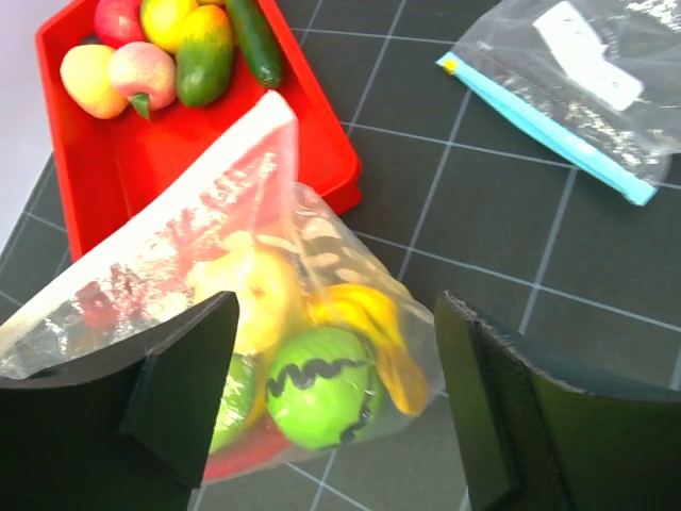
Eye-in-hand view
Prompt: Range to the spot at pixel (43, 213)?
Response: 0.558 meters

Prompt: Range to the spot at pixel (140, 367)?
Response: 0.080 meters

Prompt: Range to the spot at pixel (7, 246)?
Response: 0.564 meters

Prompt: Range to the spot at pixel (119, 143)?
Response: 0.529 meters

